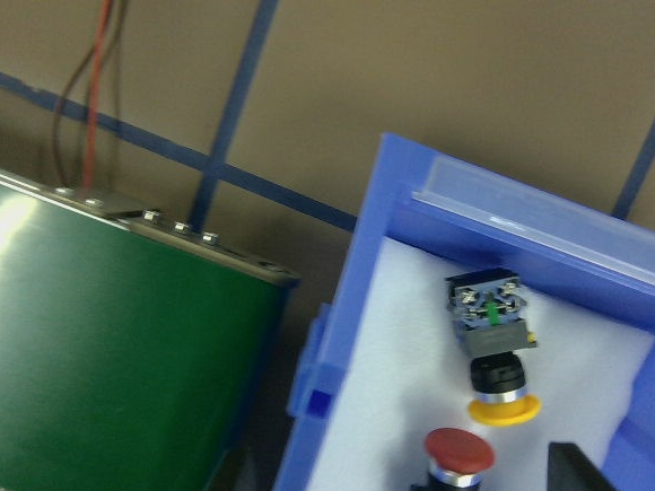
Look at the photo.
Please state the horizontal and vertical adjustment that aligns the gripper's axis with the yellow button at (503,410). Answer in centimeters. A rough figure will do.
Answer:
7 to the right and 3 down
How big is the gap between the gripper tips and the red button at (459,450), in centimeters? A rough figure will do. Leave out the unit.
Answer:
13
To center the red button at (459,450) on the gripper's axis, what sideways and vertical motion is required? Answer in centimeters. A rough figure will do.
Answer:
4 to the right and 5 down
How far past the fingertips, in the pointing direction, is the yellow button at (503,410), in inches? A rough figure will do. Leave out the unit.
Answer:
5
